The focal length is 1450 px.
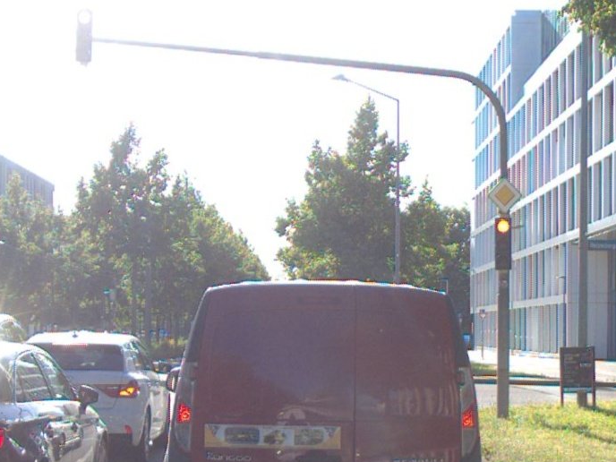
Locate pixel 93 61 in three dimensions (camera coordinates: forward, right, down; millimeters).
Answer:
(23561, -3444, -2588)

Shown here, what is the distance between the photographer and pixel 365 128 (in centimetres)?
6869

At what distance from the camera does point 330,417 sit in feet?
24.3

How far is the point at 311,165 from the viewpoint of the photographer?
229 feet

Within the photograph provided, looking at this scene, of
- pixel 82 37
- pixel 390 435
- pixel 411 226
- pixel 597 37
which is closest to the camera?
pixel 390 435

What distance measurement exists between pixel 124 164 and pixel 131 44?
151ft

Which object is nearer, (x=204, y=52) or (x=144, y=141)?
(x=204, y=52)

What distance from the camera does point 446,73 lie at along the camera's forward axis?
77.9ft

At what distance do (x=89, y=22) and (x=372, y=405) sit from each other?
55.7ft

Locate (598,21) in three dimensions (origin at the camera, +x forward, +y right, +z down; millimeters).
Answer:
(14327, 2863, -1960)

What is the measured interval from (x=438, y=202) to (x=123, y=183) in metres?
14.8

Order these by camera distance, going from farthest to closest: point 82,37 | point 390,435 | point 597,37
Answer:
point 82,37
point 597,37
point 390,435

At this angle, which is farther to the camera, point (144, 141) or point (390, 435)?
point (144, 141)

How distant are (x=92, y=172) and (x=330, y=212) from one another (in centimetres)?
1183

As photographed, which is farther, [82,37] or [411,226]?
[411,226]

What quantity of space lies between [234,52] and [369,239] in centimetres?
4307

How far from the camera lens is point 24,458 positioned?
916 cm

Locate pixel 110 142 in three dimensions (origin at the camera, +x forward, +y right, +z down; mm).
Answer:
(69856, -9425, -3974)

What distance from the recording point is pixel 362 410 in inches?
292

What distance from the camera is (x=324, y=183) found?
69.3 meters

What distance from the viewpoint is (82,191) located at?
70410 mm

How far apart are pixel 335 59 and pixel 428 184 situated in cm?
4656

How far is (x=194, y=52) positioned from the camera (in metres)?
23.8
